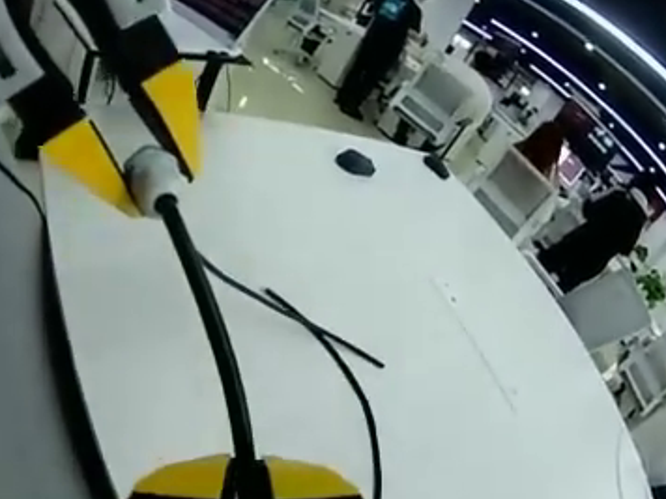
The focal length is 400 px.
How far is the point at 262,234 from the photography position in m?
0.52

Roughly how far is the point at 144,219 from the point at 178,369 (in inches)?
7.70

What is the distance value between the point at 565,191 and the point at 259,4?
9.735 feet

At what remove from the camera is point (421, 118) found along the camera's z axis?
293.6cm

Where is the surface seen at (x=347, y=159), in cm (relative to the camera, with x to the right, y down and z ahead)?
(3.3, -18.7, 81.2)

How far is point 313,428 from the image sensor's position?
0.35 m

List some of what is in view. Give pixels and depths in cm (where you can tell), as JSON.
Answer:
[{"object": "cable", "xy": [219, 337]}, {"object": "worktop", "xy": [459, 395], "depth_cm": 50.8}]

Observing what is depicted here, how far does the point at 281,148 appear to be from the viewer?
735mm

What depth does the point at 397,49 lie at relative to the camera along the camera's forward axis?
317.7 cm

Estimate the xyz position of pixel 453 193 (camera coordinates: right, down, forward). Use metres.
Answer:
(0.356, -0.165, 1.112)

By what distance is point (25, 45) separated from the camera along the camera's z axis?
0.289 feet

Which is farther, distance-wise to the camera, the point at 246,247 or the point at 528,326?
the point at 528,326

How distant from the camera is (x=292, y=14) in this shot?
4.14 meters

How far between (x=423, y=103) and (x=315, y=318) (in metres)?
2.81

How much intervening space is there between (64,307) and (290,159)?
1.662 feet

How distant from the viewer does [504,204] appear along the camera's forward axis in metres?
2.30

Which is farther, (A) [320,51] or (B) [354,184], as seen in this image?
(A) [320,51]
